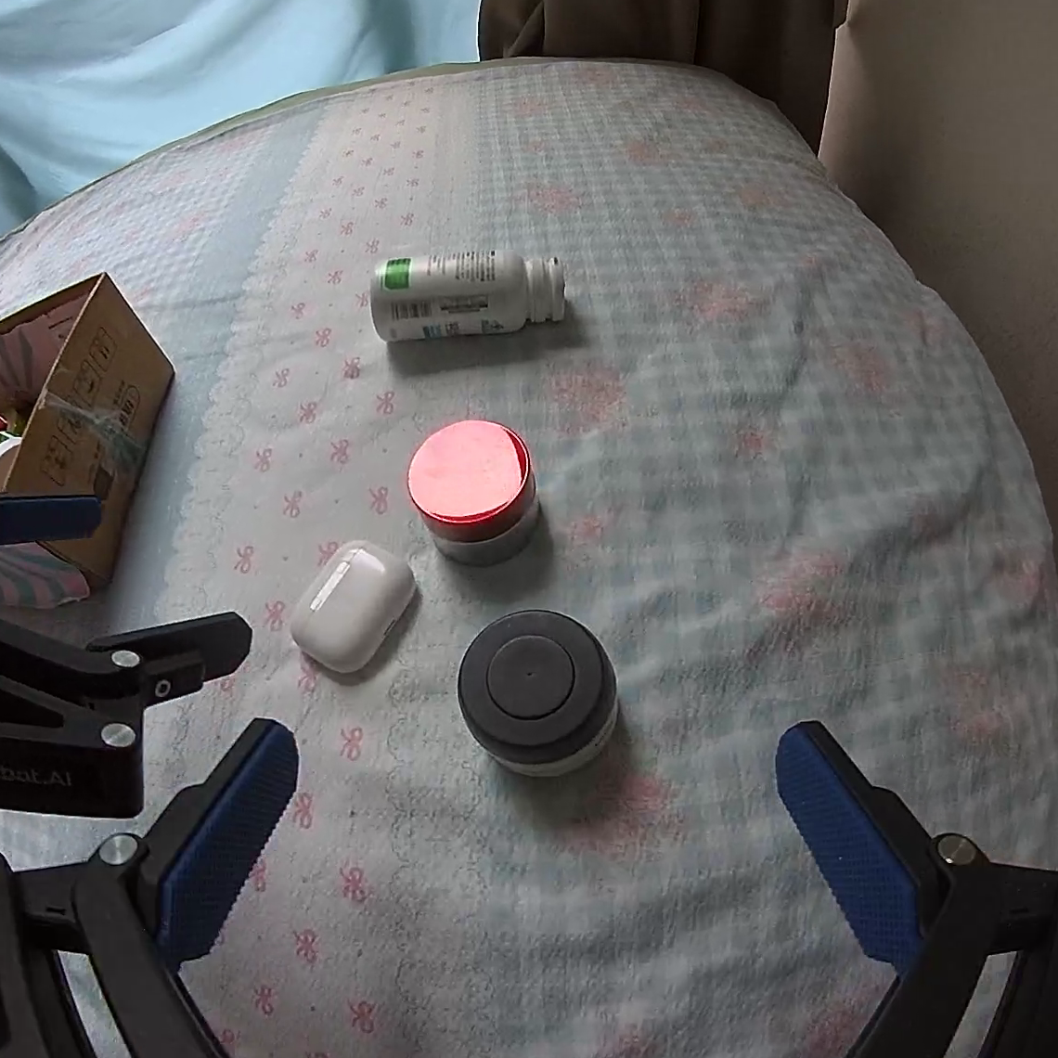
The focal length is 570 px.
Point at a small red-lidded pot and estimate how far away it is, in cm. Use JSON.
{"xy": [472, 485], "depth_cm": 23.1}
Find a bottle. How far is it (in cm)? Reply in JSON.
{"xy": [441, 292], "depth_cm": 27.6}
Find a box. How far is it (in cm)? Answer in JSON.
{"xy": [75, 355], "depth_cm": 22.5}
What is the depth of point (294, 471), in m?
0.285
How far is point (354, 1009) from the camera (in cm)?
17.1
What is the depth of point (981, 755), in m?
0.190
